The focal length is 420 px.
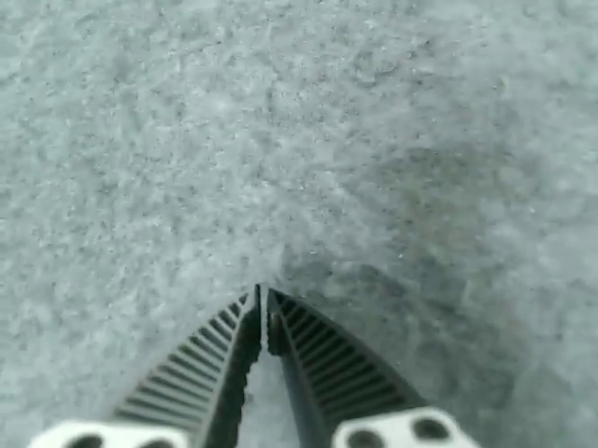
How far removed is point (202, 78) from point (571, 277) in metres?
0.154

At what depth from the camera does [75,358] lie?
0.148 meters

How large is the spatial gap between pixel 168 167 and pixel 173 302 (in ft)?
0.172

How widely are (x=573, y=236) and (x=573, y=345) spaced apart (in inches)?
1.41

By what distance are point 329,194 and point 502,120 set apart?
0.225 feet

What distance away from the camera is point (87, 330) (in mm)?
150

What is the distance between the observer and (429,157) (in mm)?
154

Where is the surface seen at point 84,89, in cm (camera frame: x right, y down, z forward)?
(-8.9, -5.7, 17.7)

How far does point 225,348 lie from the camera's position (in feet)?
0.328

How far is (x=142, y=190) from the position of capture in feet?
0.533

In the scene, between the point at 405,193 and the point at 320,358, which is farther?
the point at 405,193

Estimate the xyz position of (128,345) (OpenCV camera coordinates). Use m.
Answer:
(-0.059, 0.042, 0.148)

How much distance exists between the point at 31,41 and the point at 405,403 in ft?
0.689

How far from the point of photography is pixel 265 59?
17.2cm

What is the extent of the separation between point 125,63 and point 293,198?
95 millimetres

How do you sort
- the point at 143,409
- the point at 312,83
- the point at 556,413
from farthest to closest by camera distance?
the point at 312,83 → the point at 556,413 → the point at 143,409

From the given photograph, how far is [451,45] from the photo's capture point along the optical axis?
0.540ft

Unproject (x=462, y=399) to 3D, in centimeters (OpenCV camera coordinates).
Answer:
(5.2, 5.5, 13.3)

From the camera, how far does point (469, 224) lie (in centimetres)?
14.7

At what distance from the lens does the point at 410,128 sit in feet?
0.518

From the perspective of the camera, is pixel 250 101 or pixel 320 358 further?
pixel 250 101

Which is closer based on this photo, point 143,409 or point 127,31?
point 143,409

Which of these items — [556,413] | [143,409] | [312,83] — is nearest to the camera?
[143,409]
